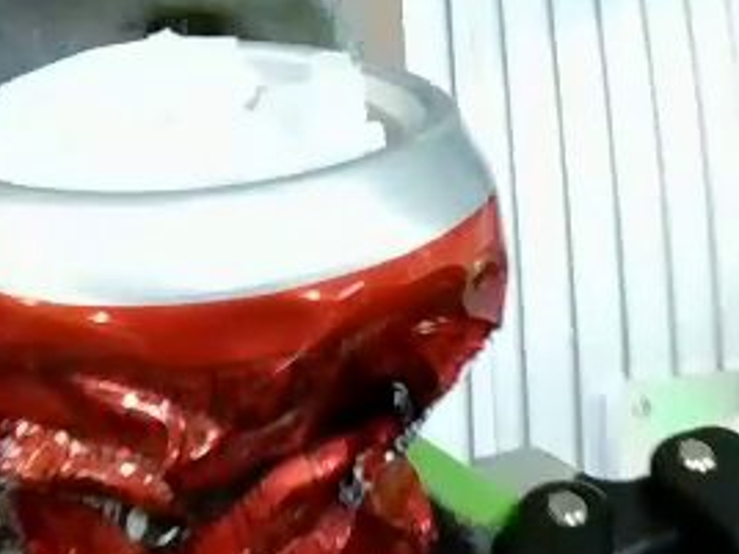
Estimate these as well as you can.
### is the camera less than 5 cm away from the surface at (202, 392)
No

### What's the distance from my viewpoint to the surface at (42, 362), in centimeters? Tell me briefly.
Close to 10.0 cm.

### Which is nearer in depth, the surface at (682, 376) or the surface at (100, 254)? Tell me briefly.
The surface at (100, 254), by the look of it.

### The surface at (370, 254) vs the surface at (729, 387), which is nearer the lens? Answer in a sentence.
I'd say the surface at (370, 254).

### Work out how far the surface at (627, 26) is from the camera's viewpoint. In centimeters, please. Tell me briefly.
Estimated at 54.5 cm.

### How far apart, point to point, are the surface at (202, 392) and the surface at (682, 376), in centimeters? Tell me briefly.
Estimated: 46.4 cm.

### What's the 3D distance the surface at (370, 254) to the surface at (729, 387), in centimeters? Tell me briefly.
~47.6 cm

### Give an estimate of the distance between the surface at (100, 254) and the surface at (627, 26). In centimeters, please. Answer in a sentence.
It's about 50.0 cm.

